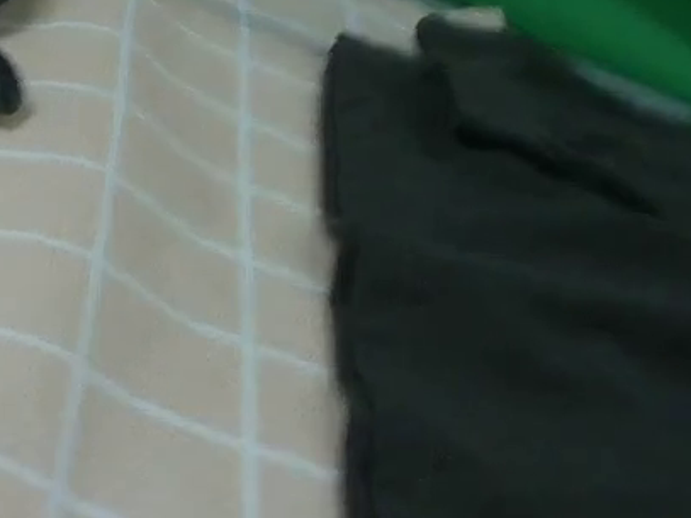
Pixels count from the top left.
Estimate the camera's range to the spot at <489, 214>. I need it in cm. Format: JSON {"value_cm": 50.7}
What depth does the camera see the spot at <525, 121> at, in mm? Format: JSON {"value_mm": 580}
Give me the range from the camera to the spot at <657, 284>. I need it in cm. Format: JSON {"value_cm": 52.3}
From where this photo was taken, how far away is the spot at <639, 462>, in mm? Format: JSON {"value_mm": 432}
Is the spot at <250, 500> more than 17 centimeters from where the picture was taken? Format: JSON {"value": true}
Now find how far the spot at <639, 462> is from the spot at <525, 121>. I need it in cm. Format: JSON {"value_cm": 18.4}
